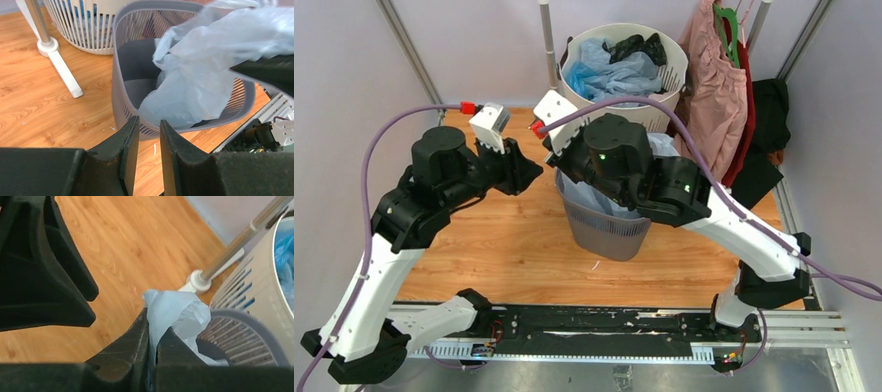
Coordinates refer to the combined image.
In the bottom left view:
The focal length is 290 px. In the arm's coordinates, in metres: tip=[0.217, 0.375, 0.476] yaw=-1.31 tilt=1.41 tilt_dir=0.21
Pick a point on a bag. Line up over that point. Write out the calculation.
Bag: at (175, 309)
Where the gripper would land: (153, 314)
Gap right in the picture ≈ 0.003 m
Gap up in the picture ≈ -0.007 m
Picture right, in the arm's axes = (cos(yaw), sin(yaw)) = (cos(-1.31), sin(-1.31)) = (0.258, -0.966)
Picture up, in the arm's axes = (-sin(yaw), cos(yaw)) = (0.966, 0.258)
Move = gap right · picture right + gap up · picture up = 0.003 · (0.258, -0.966) + (-0.007) · (0.966, 0.258) = (-0.006, -0.005) m
New position = tip + move = (0.217, 0.375) + (-0.006, -0.005) = (0.211, 0.370) m
Distance to move = √((-0.006)² + (-0.005)²) = 0.008 m
Lined up to begin with (within 0.02 m)? 0.008 < 0.02, so yes
